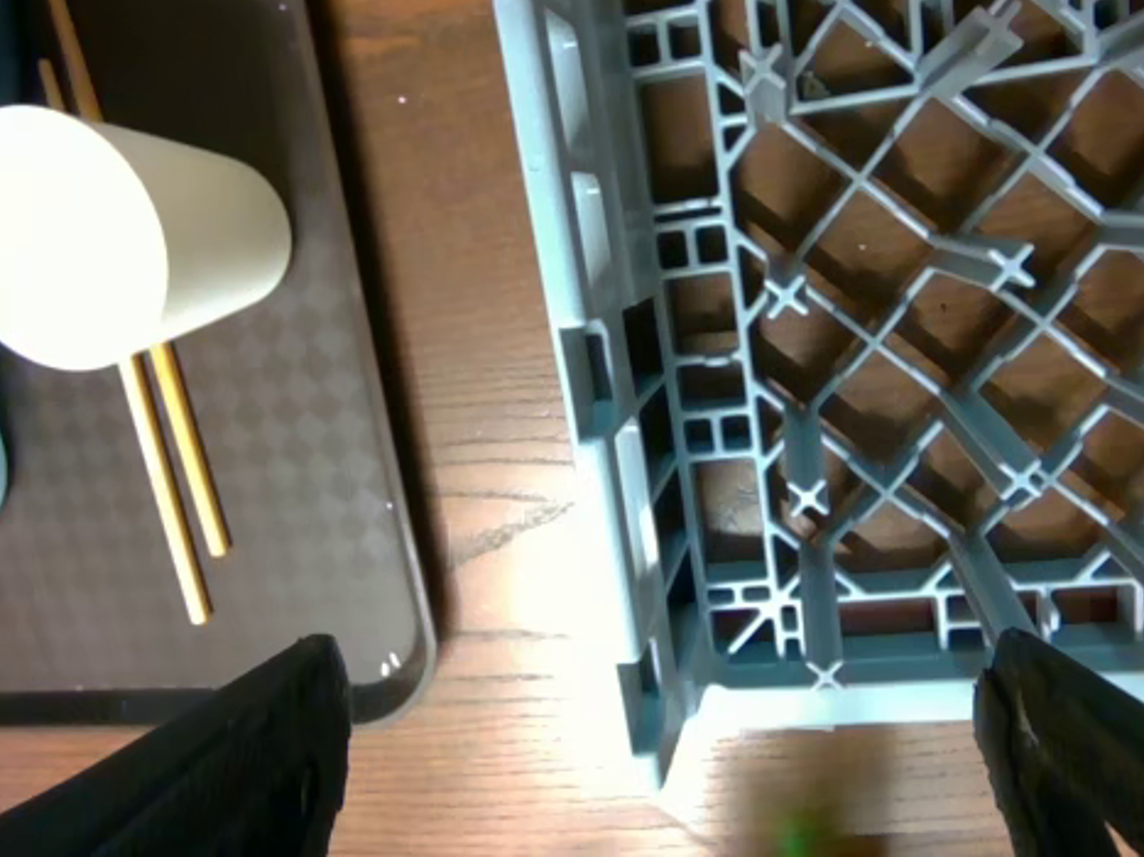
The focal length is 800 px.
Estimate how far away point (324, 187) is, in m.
0.302
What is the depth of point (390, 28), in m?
0.285
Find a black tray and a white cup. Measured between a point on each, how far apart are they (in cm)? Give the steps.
Black tray: pixel (40, 635), depth ~ 38.1 cm
White cup: pixel (111, 231), depth ~ 23.0 cm
Difference across the image ~ 21.2 cm
Depth difference = 38.1 - 23.0 = 15.1 cm
Distance = sqrt(difference across the image**2 + depth difference**2) = sqrt(21.2**2 + 15.1**2) = 26.0 cm
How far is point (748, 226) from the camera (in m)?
0.278
